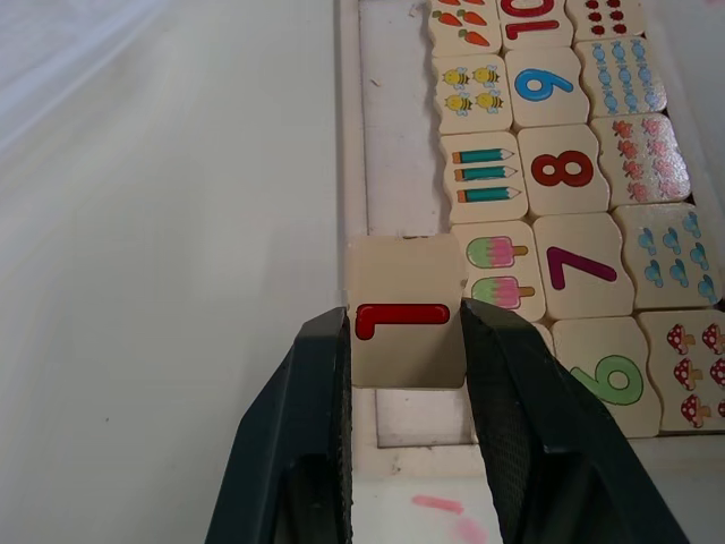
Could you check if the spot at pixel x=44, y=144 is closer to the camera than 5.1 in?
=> no
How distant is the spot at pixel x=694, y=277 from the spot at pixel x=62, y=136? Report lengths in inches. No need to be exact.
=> 10 in
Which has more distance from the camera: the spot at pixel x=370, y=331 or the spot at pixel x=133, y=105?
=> the spot at pixel x=133, y=105
